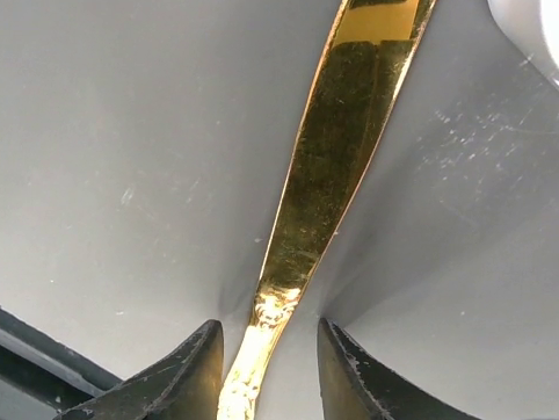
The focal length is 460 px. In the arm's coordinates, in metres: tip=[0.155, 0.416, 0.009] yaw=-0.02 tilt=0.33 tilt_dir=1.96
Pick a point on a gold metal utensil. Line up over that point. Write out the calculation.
Gold metal utensil: at (380, 19)
Going straight down, the gripper lands at: (270, 325)
Offset right in the picture ~ 0.023 m
Offset up in the picture ~ 0.090 m
Picture right, in the arm's axes = (cos(yaw), sin(yaw)) = (cos(-0.02), sin(-0.02)) = (1.000, -0.020)
Picture up, in the arm's axes = (-sin(yaw), cos(yaw)) = (0.020, 1.000)
Move = offset right * picture right + offset up * picture up = 0.023 * (1.000, -0.020) + 0.090 * (0.020, 1.000) = (0.025, 0.090) m
New position = tip + move = (0.155, 0.416) + (0.025, 0.090) = (0.180, 0.506) m
Length of the move = sqrt(0.025**2 + 0.090**2) = 0.093 m
Lined up before the move (within 0.02 m)? 0.093 >= 0.02, so no
